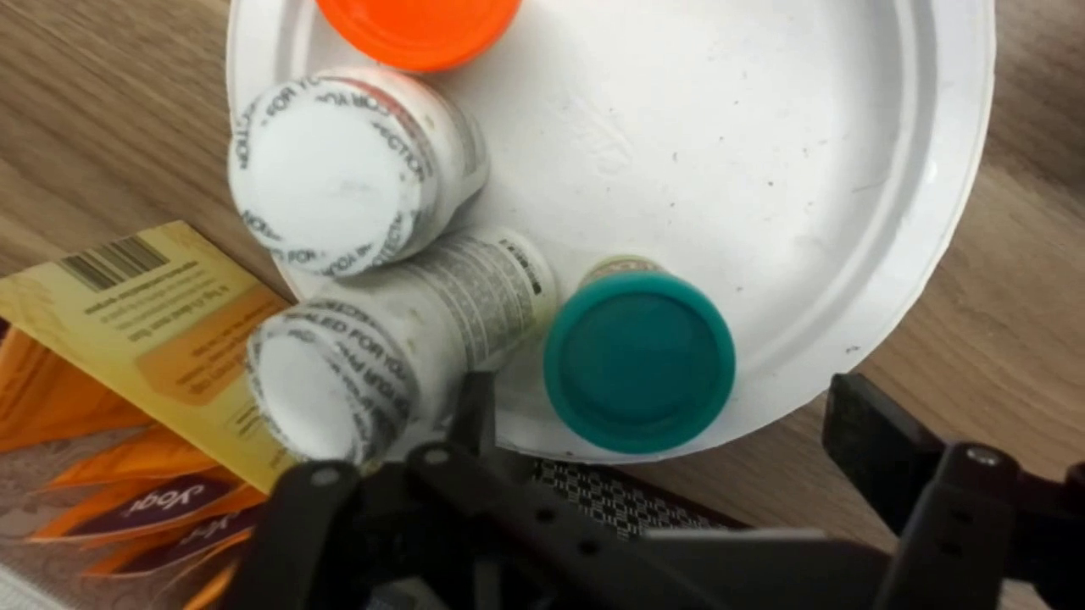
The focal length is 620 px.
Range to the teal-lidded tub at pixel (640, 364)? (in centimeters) 16.6 centimeters
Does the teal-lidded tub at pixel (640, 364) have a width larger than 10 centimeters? No
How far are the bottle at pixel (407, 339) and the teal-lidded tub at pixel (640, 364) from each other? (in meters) 0.064 meters
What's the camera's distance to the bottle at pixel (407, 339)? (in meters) 0.134 meters
